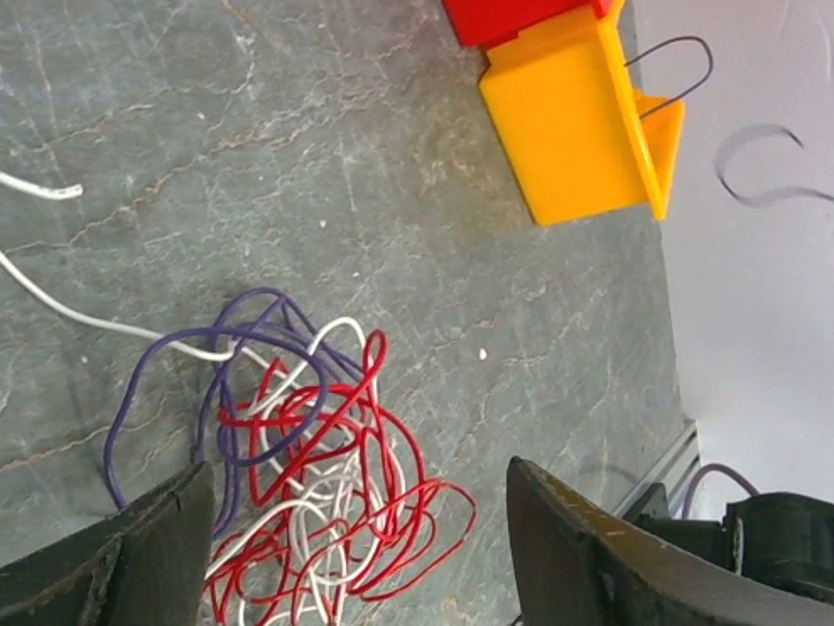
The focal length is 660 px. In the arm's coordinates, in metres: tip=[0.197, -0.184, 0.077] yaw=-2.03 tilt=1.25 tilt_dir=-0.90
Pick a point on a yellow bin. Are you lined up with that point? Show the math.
Yellow bin: at (566, 105)
Going straight down, the gripper lands at: (164, 488)
Error right in the image ≈ 0.210 m
Error up in the image ≈ 0.210 m
Image right, in the arm's axes = (cos(yaw), sin(yaw)) = (cos(-2.03), sin(-2.03)) = (-0.443, -0.896)
Image up, in the arm's axes = (-sin(yaw), cos(yaw)) = (0.896, -0.443)
Move = error right × image right + error up × image up = 0.210 × (-0.443, -0.896) + 0.210 × (0.896, -0.443) = (0.095, -0.281) m
New position = tip + move = (0.197, -0.184) + (0.095, -0.281) = (0.292, -0.465) m
Length of the move = √(0.095² + (-0.281)²) = 0.297 m
Lined up (within 0.02 m)? 0.297 ≥ 0.02, so no
